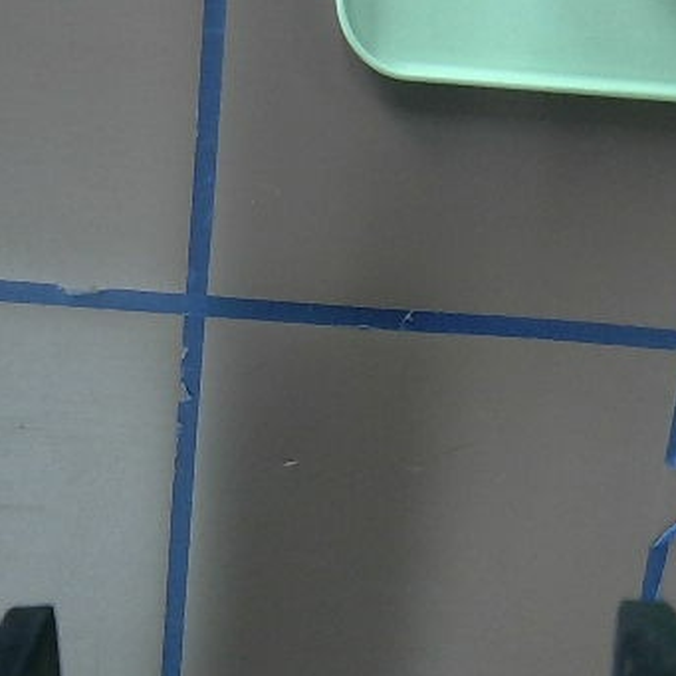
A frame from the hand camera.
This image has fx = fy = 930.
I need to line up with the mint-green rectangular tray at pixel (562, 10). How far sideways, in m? right by 0.11
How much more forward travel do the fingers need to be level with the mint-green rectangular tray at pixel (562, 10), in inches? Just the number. 11
